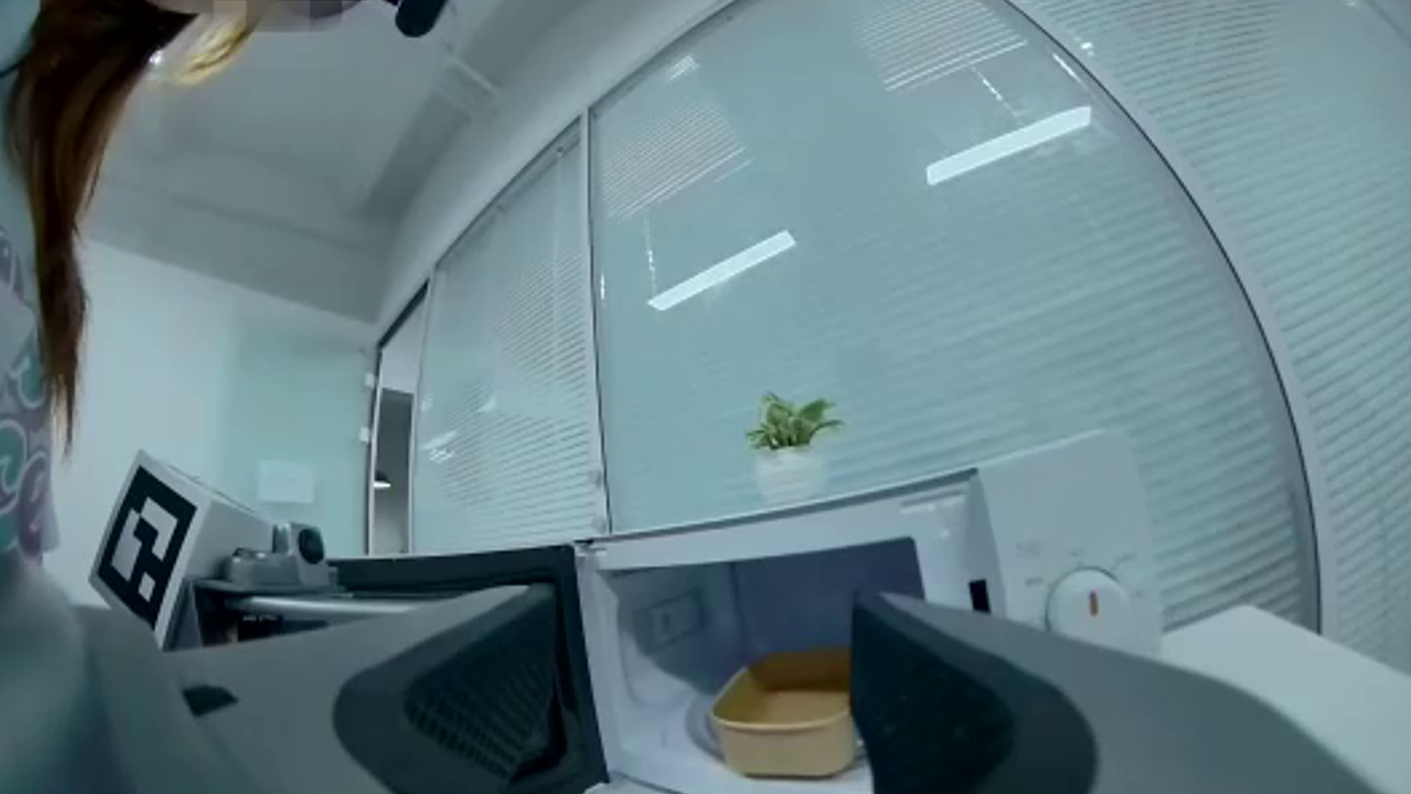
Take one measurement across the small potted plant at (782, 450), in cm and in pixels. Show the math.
Actual span ≈ 5.5 cm
Edges: (753, 447), (822, 454)
Span in the image = √((822 - 753)² + (454 - 447)²) = 69 px
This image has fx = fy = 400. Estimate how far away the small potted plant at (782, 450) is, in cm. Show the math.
Distance from the camera = focal length × actual span / span in the image = 400 × 5.5 / 69 = 31.9 cm
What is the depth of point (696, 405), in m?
0.70
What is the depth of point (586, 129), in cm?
111.8
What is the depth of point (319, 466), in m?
1.72
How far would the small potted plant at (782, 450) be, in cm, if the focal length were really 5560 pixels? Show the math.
Distance from the camera = focal length × actual span / span in the image = 5560 × 5.5 / 69 = 443.2 cm
